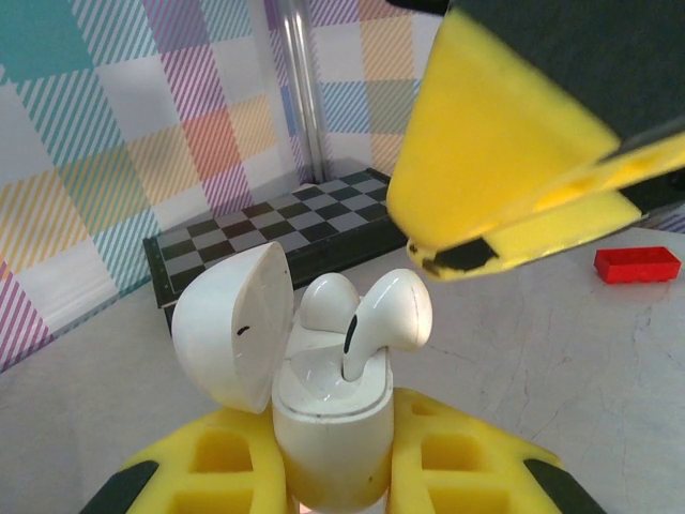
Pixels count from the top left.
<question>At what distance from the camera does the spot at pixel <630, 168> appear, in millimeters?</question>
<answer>It's 71 mm away.</answer>
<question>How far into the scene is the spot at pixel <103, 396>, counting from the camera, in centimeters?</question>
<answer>Roughly 38.2 cm.</answer>
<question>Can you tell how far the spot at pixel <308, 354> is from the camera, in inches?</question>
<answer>3.0 in.</answer>
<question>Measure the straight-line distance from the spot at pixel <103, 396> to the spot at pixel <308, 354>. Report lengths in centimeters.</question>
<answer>38.5 cm or so.</answer>
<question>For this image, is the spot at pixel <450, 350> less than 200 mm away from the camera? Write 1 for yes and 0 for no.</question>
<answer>0</answer>
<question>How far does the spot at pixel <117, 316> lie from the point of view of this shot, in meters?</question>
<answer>Looks like 0.491 m.</answer>
